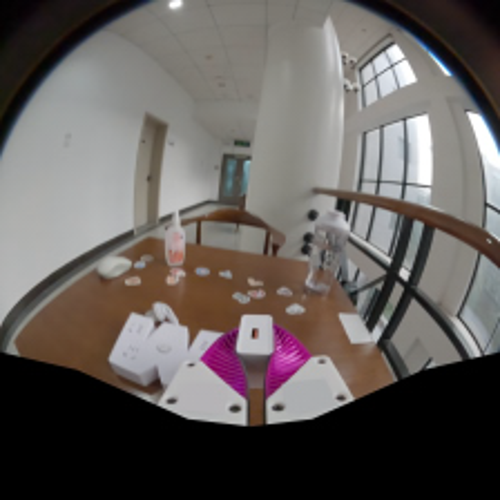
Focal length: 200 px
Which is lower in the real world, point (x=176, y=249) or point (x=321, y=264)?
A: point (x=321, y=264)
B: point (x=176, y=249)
B: point (x=176, y=249)
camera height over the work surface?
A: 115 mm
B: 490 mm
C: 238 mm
C: 238 mm
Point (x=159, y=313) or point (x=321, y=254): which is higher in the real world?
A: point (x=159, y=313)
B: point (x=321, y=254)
B: point (x=321, y=254)
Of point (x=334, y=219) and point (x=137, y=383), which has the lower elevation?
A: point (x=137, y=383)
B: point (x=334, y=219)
A: point (x=137, y=383)
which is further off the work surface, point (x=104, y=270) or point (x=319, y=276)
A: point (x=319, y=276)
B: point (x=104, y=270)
A: point (x=319, y=276)
